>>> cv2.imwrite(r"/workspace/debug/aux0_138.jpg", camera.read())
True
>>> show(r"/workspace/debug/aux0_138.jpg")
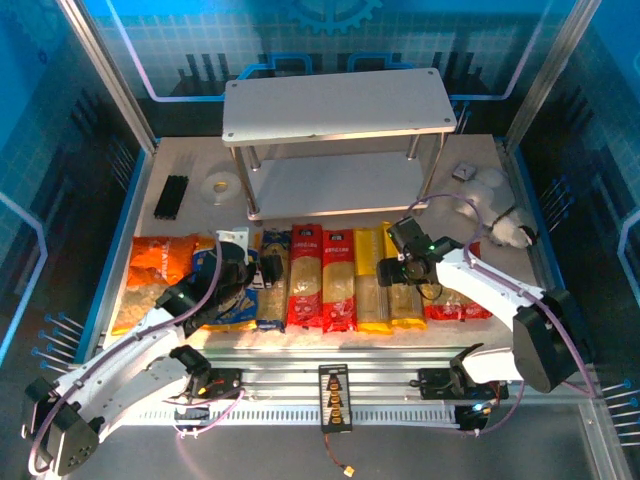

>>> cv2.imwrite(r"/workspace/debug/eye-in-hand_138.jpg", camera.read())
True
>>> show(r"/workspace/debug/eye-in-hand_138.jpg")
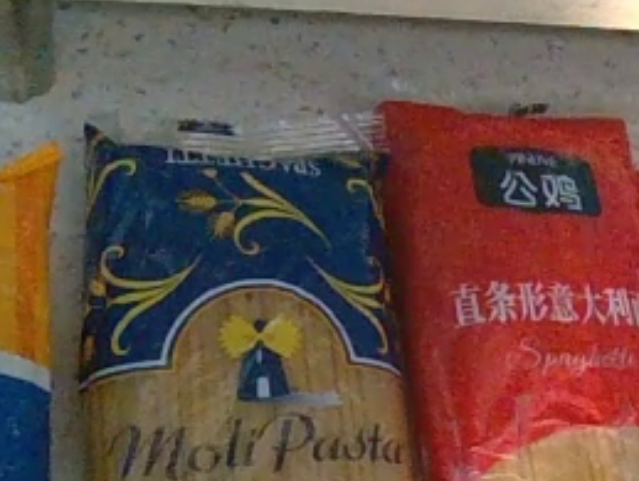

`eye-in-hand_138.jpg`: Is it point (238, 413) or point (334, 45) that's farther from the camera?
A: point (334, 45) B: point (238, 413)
A

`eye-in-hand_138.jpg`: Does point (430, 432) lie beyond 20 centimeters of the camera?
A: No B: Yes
B

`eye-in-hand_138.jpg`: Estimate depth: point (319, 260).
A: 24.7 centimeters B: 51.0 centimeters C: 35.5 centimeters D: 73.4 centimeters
A

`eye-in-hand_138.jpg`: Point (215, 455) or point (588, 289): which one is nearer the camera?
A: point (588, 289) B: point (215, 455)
B

